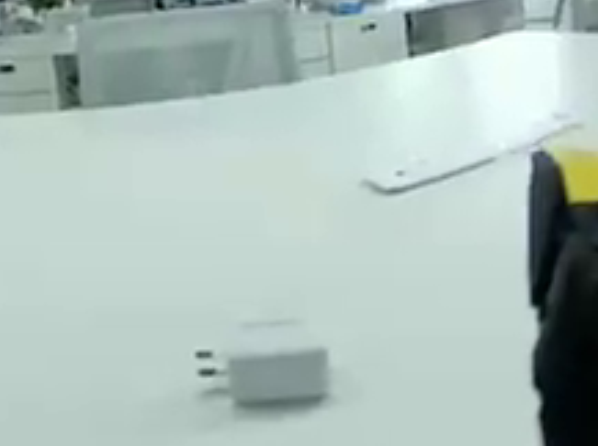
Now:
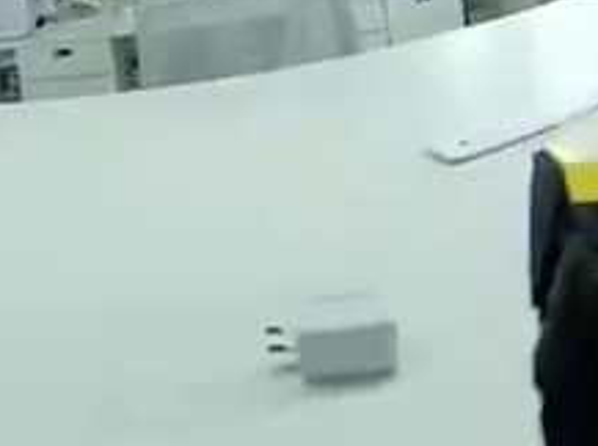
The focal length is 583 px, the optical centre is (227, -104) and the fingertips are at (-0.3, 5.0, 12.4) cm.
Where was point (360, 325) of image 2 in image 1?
[290, 352]
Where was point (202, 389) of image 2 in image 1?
[138, 411]
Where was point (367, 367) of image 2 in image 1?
[299, 393]
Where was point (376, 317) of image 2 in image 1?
[306, 344]
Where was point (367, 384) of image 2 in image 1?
[299, 409]
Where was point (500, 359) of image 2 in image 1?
[434, 386]
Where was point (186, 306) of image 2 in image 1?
[119, 327]
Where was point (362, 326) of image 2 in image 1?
[292, 352]
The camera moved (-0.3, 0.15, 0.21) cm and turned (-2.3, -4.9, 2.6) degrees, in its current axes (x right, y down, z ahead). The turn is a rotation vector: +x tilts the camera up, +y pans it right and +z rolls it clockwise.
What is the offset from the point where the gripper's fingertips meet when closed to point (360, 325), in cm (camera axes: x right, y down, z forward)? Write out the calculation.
Same point in image 1: (290, 352)
Lens distortion: too large to triangulate
Depth ≈ 20.6 cm
Right of the camera ≈ 6.0 cm
Down from the camera ≈ 19.5 cm
Offset = (right, down, depth) - fingertips = (6.0, 19.5, 20.6) - (-0.3, 5.0, 12.4) = (6.3, 14.5, 8.2) cm
Between the fingers? no
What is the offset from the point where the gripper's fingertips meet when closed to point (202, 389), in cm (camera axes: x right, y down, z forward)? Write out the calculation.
Same point in image 1: (138, 411)
Lens distortion: too large to triangulate
Depth ≈ 20.7 cm
Right of the camera ≈ -1.2 cm
Down from the camera ≈ 24.0 cm
Offset = (right, down, depth) - fingertips = (-1.2, 24.0, 20.7) - (-0.3, 5.0, 12.4) = (-0.9, 19.0, 8.3) cm
Between the fingers? no
